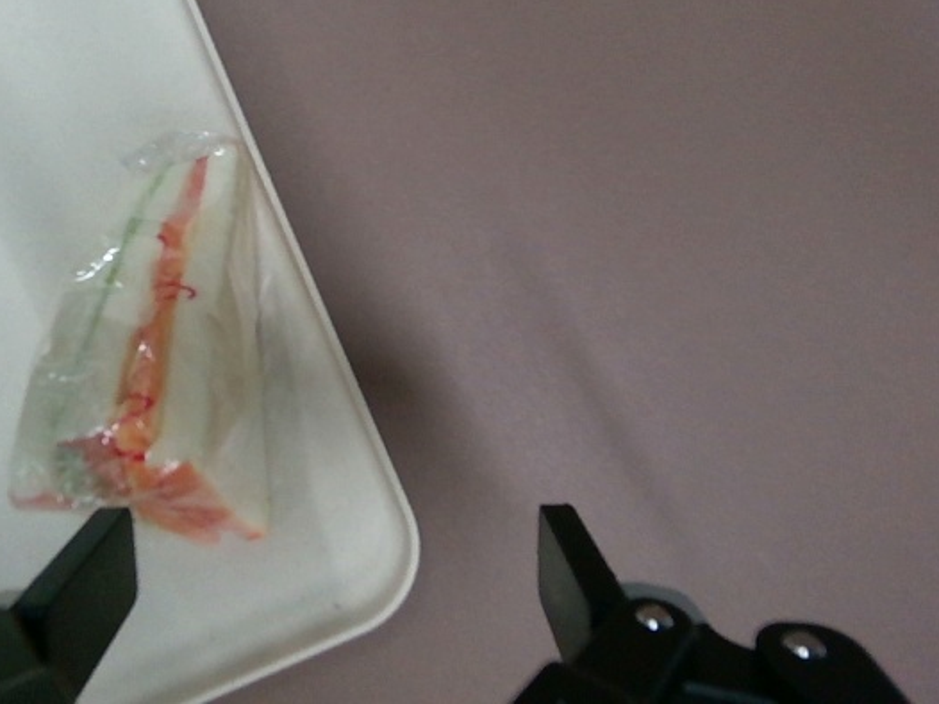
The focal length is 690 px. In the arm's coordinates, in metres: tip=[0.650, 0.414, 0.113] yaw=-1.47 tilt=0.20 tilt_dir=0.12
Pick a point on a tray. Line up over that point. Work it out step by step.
Tray: at (8, 33)
Spot straight below the gripper: (365, 433)
Offset right in the picture ≈ -0.144 m
Offset up in the picture ≈ 0.164 m
Picture right, in the arm's axes = (cos(yaw), sin(yaw)) = (cos(-1.47), sin(-1.47)) = (0.101, -0.995)
Picture up, in the arm's axes = (-sin(yaw), cos(yaw)) = (0.995, 0.101)
Move = offset right · picture right + offset up · picture up = -0.144 · (0.101, -0.995) + 0.164 · (0.995, 0.101) = (0.149, 0.160) m
New position = tip + move = (0.650, 0.414) + (0.149, 0.160) = (0.799, 0.574) m
Length of the move = √(0.149² + 0.160²) = 0.219 m
Lined up before the move (within 0.02 m)? 0.219 ≥ 0.02, so no
